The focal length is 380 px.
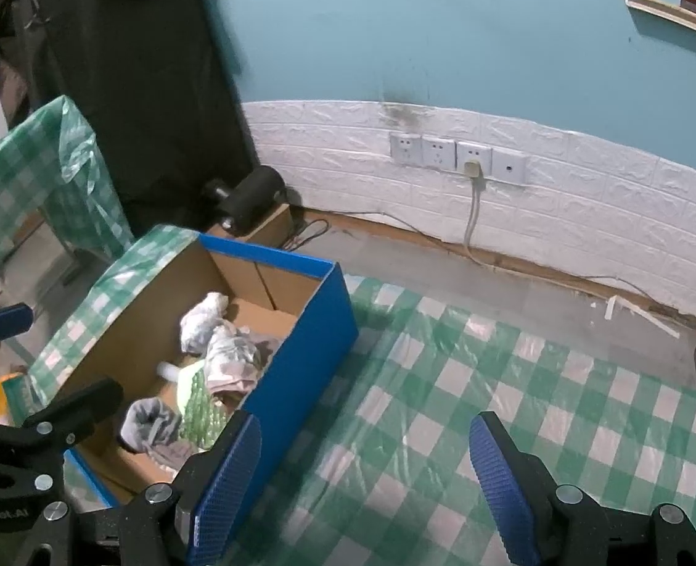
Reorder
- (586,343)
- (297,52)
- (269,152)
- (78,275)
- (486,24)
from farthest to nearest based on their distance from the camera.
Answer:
(78,275)
(269,152)
(297,52)
(586,343)
(486,24)

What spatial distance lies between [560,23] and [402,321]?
61.9 cm

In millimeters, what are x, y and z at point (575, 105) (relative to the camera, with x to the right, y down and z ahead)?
(435, -360, 591)

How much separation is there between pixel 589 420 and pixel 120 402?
1.292 ft

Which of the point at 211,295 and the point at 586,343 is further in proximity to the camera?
the point at 586,343

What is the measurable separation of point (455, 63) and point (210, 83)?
671 mm

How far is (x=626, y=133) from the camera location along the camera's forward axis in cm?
55.8

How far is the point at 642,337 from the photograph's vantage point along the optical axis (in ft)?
2.38

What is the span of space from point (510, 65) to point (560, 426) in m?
0.66

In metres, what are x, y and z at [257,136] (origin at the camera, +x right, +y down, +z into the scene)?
(-0.286, -0.467, 1.126)

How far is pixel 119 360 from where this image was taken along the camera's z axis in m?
0.39

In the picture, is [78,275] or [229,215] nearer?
[229,215]

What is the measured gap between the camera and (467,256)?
1.01 metres

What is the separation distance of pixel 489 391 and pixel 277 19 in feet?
3.11

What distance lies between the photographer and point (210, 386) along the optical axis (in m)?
0.31

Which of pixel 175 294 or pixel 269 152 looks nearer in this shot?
pixel 175 294

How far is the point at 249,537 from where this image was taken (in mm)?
288

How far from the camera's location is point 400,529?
0.915 feet

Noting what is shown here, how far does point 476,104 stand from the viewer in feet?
2.35

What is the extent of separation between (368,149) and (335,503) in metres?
0.86

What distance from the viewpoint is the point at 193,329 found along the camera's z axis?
44.3 cm

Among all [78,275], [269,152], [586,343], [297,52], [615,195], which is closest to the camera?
[615,195]

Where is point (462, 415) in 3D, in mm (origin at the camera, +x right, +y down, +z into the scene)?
(112, 128, 345)
